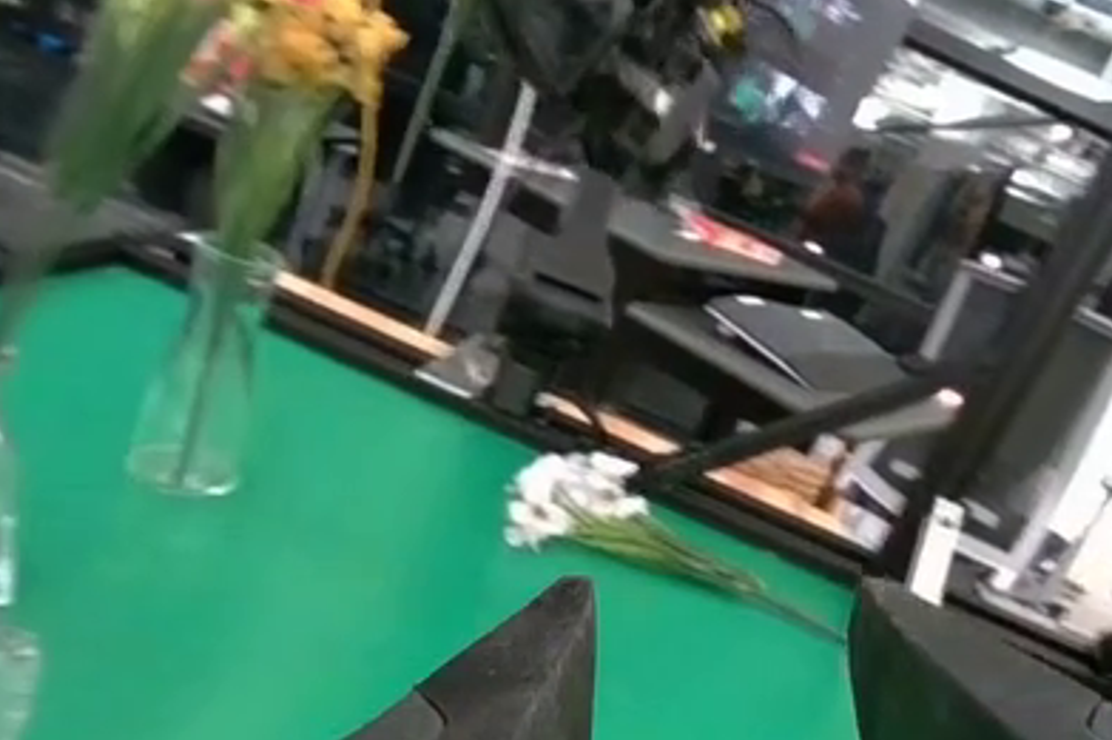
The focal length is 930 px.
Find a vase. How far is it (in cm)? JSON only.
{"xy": [191, 434], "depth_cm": 51.9}
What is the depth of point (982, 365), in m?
0.735
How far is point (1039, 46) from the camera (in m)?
3.439
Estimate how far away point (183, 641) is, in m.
0.428
